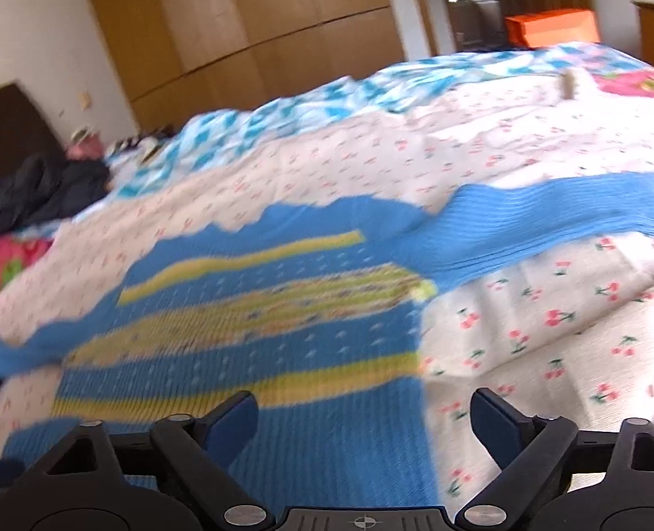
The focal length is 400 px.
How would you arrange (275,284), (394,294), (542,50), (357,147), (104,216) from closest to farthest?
(394,294)
(275,284)
(357,147)
(104,216)
(542,50)

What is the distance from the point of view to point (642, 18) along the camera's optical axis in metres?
0.994

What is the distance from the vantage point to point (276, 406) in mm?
222

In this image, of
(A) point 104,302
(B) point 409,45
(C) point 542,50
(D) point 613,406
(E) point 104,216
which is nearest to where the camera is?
(D) point 613,406

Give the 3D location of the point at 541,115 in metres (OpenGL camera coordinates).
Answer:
(0.264, 0.196, -0.443)

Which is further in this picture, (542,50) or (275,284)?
(542,50)

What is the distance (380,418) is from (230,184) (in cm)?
45.5

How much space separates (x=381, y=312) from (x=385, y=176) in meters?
0.241

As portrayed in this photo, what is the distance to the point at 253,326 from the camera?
11.34 inches

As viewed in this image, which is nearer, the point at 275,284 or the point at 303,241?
the point at 275,284

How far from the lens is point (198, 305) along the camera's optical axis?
1.106 ft

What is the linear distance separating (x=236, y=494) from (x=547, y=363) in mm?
181

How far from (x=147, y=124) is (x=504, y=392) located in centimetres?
259.9

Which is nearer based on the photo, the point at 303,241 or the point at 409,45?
the point at 303,241

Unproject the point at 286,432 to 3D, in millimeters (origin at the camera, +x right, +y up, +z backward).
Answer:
(-23, -89, -206)

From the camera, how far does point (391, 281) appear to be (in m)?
0.280

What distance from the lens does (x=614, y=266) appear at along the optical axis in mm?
205

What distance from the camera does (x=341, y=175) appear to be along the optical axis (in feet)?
1.634

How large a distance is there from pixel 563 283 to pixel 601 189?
10.7cm

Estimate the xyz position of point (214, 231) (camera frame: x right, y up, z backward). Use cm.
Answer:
(-12.0, 3.7, -42.4)

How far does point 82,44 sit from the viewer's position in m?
1.752

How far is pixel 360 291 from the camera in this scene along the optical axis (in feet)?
0.928

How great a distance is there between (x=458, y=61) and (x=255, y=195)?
2.937ft
